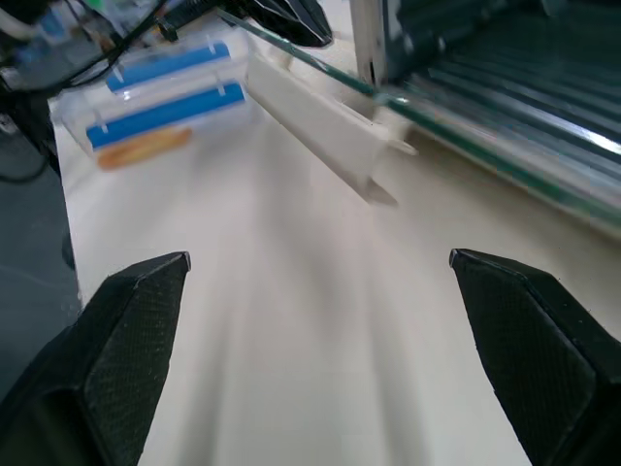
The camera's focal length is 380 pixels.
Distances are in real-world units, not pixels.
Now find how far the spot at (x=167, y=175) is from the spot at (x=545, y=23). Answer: 34.6 centimeters
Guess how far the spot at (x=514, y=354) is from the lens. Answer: 7.3 centimeters
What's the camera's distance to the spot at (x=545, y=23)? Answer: 30.8 centimeters
